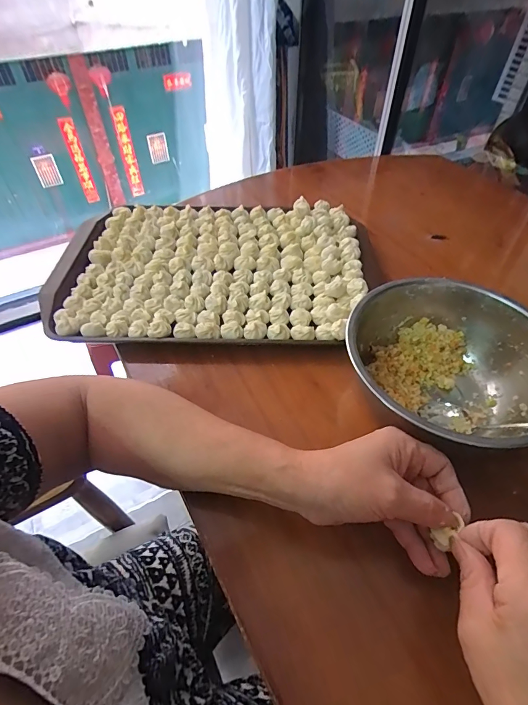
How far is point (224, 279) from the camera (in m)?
0.493
